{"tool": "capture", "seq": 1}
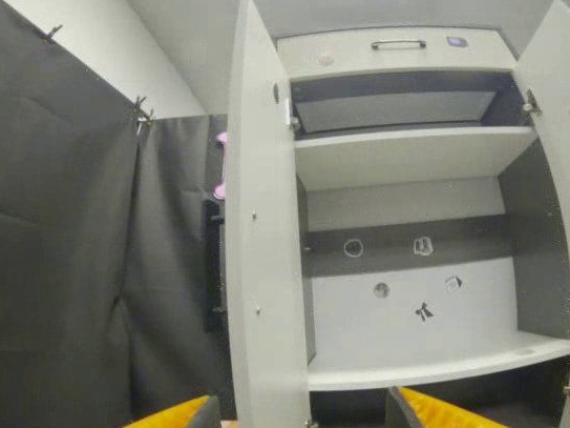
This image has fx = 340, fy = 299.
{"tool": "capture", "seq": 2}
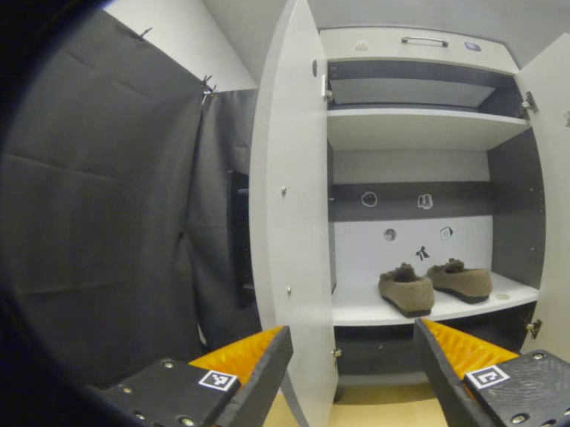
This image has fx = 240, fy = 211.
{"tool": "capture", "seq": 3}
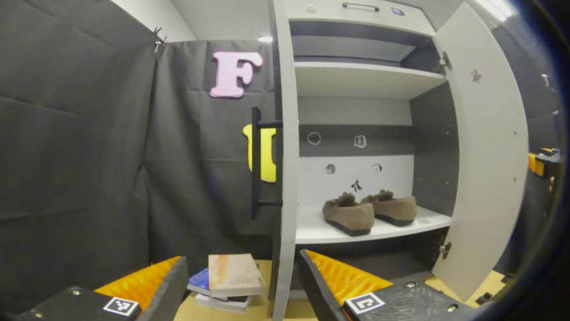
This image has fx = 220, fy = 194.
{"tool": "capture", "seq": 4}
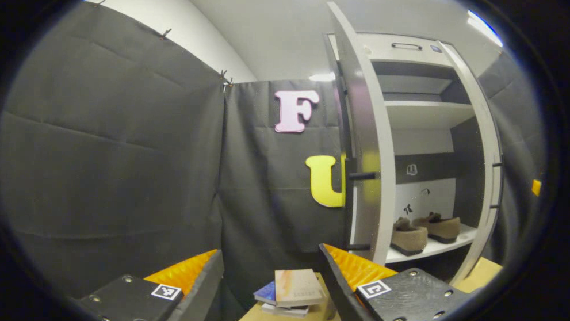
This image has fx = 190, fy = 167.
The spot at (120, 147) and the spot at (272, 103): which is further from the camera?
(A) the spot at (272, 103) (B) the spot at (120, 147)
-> (A)
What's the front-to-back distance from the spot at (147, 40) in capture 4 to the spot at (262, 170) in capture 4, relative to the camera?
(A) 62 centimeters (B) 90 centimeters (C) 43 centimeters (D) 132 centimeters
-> (A)
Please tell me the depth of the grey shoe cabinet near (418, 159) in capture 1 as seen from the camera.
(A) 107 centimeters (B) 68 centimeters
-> (B)
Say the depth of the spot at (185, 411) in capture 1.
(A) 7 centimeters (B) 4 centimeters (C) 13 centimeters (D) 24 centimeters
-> (C)
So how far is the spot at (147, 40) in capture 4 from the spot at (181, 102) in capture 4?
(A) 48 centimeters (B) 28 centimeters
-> (A)
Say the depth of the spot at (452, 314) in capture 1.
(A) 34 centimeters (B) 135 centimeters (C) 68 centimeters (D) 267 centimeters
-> (C)
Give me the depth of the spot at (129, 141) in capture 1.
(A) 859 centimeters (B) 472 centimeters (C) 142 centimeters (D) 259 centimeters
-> (C)
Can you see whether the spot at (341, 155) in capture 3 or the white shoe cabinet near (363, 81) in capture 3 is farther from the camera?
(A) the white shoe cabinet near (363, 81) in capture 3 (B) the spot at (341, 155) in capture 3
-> (B)
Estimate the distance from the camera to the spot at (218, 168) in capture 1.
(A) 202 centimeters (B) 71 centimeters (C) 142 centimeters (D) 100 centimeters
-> (C)
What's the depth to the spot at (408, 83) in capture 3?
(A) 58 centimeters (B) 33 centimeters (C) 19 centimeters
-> (A)
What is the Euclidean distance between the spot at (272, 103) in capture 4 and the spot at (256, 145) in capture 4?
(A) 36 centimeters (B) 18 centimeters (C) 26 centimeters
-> (A)
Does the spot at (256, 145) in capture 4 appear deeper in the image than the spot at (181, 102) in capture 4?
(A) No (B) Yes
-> (B)
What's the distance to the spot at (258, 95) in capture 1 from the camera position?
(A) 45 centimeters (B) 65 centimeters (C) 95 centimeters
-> (A)
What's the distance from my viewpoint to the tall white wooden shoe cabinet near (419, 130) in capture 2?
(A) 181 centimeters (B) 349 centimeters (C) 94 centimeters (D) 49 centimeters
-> (D)
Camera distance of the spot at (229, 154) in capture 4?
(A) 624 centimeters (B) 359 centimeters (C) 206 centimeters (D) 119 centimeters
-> (D)
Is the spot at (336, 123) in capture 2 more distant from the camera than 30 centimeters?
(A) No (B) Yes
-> (B)
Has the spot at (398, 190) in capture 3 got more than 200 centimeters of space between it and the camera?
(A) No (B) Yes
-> (A)
